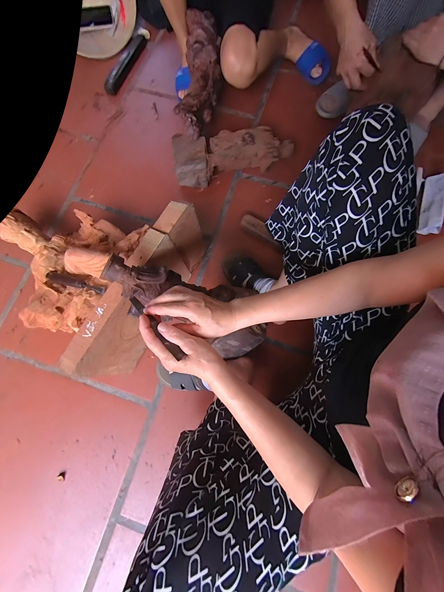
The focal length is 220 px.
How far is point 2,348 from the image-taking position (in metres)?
0.628

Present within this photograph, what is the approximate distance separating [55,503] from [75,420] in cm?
18.4

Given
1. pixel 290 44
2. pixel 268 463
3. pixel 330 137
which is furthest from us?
pixel 290 44

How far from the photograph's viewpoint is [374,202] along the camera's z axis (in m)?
0.310

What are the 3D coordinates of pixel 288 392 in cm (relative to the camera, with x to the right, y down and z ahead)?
(17.5, 25.4, 57.3)

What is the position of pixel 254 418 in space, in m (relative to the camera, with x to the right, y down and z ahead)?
(0.046, 0.170, 0.302)

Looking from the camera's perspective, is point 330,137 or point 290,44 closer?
point 330,137

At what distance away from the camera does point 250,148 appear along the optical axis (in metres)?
0.673

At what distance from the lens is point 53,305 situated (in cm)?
49.9

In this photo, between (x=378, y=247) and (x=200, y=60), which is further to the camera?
(x=200, y=60)

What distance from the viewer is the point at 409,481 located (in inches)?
5.93

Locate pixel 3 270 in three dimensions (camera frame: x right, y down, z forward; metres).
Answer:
(-0.694, -0.080, 0.693)

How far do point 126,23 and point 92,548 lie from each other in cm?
179.6

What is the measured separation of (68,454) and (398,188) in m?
0.891

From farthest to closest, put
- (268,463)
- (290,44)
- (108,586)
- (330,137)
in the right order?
1. (290,44)
2. (108,586)
3. (330,137)
4. (268,463)

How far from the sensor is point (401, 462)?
16.0 centimetres

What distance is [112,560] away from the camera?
1.666ft

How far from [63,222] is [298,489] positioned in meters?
0.904

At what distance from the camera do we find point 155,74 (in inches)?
34.74

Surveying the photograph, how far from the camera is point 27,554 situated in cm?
51.7

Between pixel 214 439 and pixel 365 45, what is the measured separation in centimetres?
94.6

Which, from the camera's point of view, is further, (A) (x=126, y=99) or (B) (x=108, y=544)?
(A) (x=126, y=99)

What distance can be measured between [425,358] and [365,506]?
116mm
